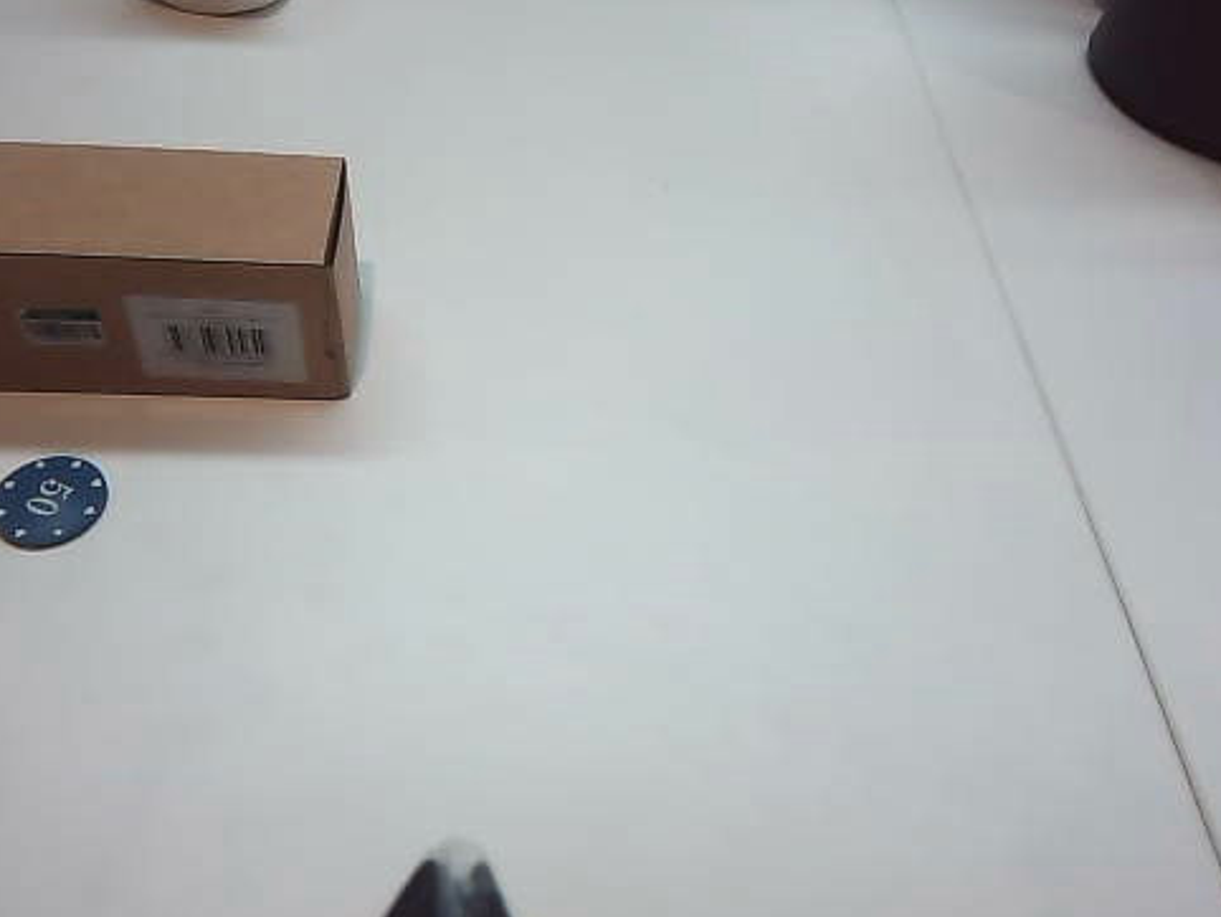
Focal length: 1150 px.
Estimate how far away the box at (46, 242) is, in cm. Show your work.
Real span ≈ 8.9 cm
Edge pixels: (41, 388), (50, 145)
Span in pixels = √((50 − 41)² + (388 − 145)²) = 243 px
Depth = focal length × real span / span in pixels = 1150 × 8.9 / 243 = 42.1 cm
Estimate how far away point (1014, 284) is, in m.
0.51
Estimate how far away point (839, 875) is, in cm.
33.2
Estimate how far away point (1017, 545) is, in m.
0.41
